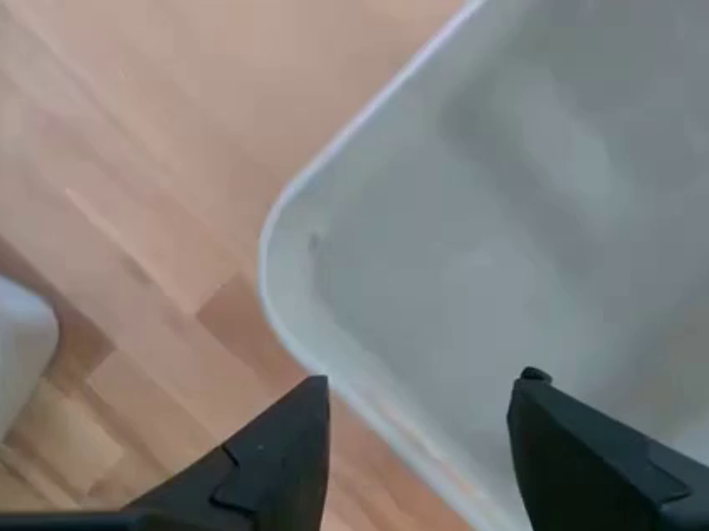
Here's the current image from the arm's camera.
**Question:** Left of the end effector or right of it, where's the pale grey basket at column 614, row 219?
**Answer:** right

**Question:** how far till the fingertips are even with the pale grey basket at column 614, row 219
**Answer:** 0.248 m

